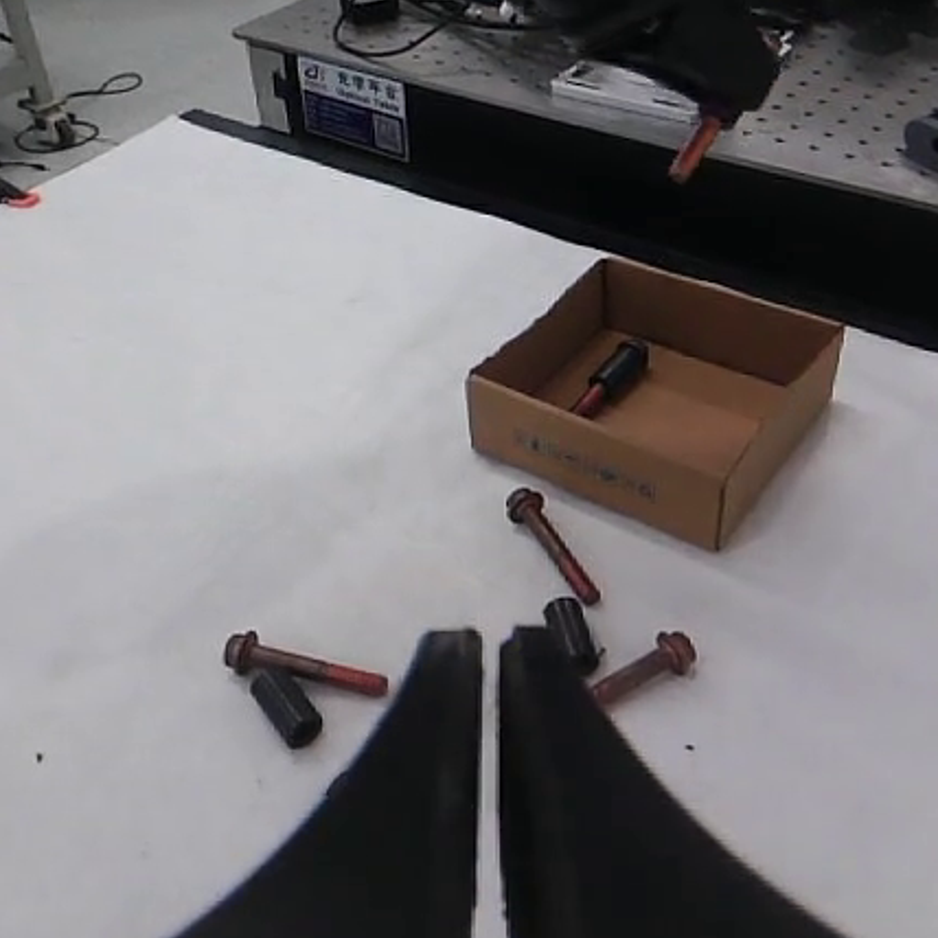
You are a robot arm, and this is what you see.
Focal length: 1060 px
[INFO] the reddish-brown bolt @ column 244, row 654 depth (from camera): 47.5cm
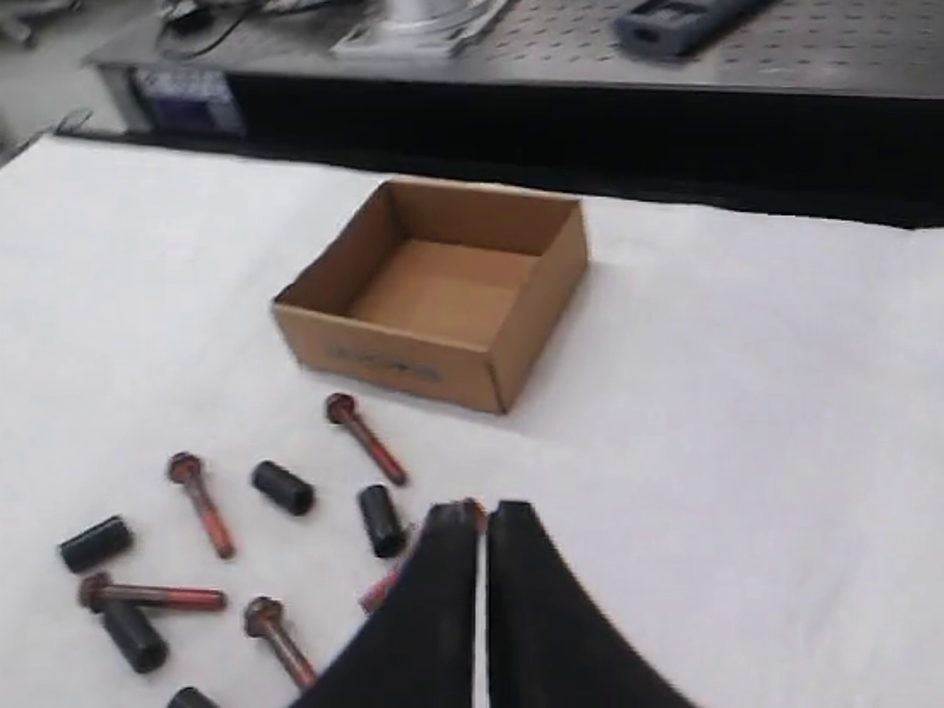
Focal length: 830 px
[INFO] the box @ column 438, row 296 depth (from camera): 53.5cm
